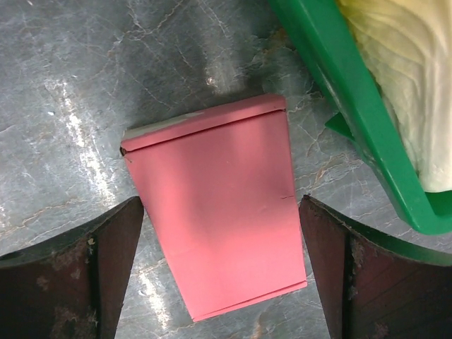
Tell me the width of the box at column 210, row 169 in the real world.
approximately 7.8 cm

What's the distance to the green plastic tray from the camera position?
approximately 8.4 cm

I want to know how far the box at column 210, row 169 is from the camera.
approximately 13.9 cm

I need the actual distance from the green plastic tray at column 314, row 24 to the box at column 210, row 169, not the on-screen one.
approximately 7.9 cm

